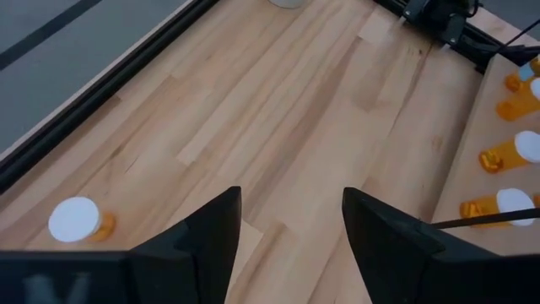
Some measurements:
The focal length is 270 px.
Q1. find the forward offset of the round white cap at (527, 138) from the fingertips along the approach axis
a: 6.4 centimetres
b: 16.4 centimetres
c: 26.1 centimetres
d: 10.3 centimetres
A1. c

Q2. L/R offset to the round white cap at (527, 138) from the tips?
a: right: 34.0 centimetres
b: left: 34.0 centimetres
A2. a

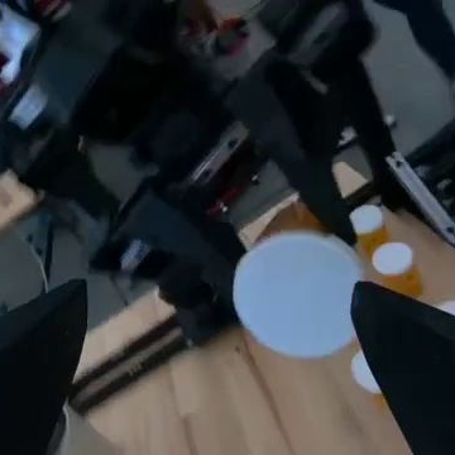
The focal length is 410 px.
Q3. find the forward offset of the round white cap at (300, 271) from the fingertips along the approach axis
a: 1.0 centimetres
b: 2.9 centimetres
c: 4.8 centimetres
d: 1.7 centimetres
A3. b

Q4. L/R offset to the round white cap at (300, 271) from the tips?
a: right: 2.6 centimetres
b: left: 2.6 centimetres
A4. a

